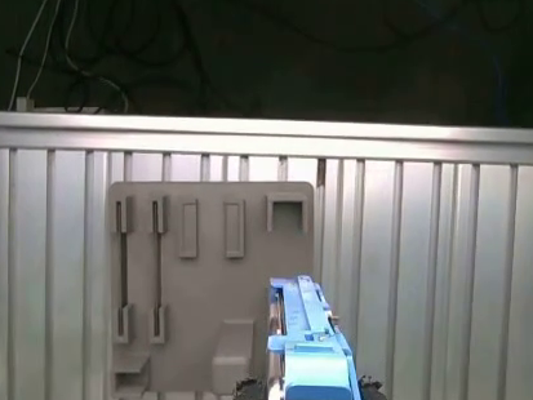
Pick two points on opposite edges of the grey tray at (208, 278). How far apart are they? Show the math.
Real size: about 21.7 cm
Edges: (210, 182), (210, 391)
Size in pixels = 391 - 182 = 209 px
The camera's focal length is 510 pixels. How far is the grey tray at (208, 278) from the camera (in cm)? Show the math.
Depth = focal length * real size / size in pixels = 510 * 21.7 / 209 = 53.0 cm
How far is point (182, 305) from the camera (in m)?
0.524
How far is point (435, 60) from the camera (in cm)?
133.6
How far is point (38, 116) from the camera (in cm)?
52.0
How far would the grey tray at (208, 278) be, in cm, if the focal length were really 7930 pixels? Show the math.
Depth = focal length * real size / size in pixels = 7930 * 21.7 / 209 = 823.4 cm
